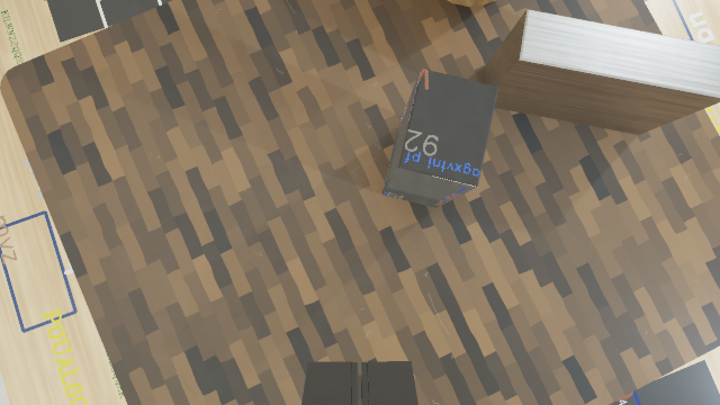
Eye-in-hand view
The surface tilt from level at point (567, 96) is 90°.
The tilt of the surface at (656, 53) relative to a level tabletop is 0°.
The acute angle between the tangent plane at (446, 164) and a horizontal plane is 0°.
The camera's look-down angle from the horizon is 83°.
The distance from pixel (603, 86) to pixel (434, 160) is 10.7cm.
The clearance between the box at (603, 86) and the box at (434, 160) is 2.8cm.
